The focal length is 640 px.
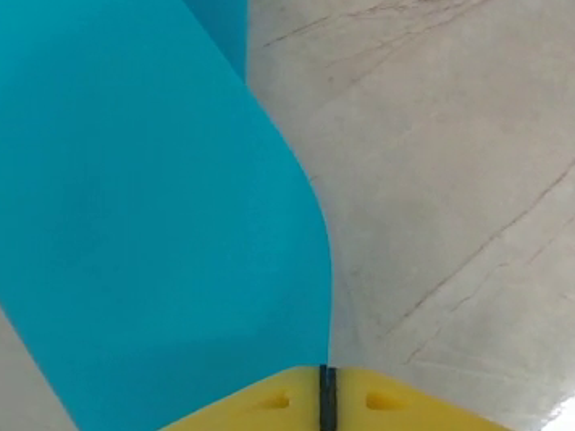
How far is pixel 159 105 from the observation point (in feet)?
0.375

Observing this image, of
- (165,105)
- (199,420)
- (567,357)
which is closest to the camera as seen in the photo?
(199,420)

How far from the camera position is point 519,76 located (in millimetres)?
142

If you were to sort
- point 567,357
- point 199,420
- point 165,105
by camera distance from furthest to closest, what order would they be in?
point 567,357 → point 165,105 → point 199,420

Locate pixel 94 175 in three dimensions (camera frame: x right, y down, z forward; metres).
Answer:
(-0.034, -0.007, 0.113)

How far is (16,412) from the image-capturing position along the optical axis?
0.153 m

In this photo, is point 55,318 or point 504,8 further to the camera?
point 504,8

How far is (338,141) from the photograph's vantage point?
0.147 metres

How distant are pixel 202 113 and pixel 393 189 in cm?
5.1

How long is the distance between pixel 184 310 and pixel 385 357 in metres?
0.051

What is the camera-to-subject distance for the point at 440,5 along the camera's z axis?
0.145m

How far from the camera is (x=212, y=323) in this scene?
0.117 m

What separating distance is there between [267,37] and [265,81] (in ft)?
0.035

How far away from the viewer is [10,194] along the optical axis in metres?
0.117

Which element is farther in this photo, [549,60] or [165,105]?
[549,60]

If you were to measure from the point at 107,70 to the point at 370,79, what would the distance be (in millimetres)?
62

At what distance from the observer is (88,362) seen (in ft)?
0.381

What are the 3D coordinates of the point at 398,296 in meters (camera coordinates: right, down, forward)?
(0.025, 0.018, 0.143)

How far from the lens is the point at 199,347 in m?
0.117

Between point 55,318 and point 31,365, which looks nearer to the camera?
point 55,318

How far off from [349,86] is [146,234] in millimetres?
61

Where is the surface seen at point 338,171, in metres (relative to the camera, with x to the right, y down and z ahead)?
(0.012, -0.010, 0.146)
